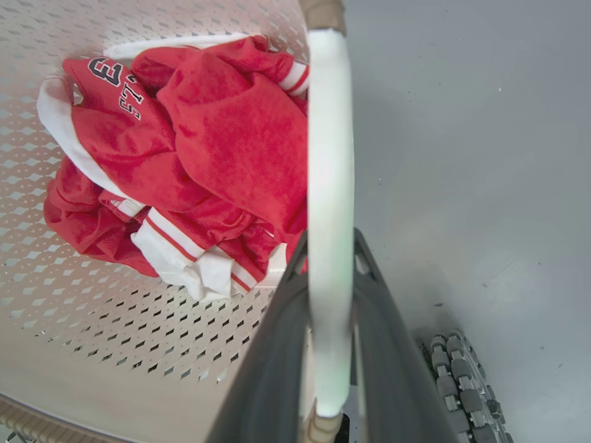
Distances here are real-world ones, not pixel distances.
As the crow flies, pixel (446, 93) to pixel (418, 256) is 234 millimetres.
As the crow flies, pixel (539, 259) to pixel (583, 353) is 179 millimetres.
As the crow flies, pixel (387, 153) to pixel (564, 93) is 231 millimetres.
The camera is separated from pixel (564, 93) by 342 millimetres.
In this image, the depth of pixel (539, 259) is roughly 403 millimetres.
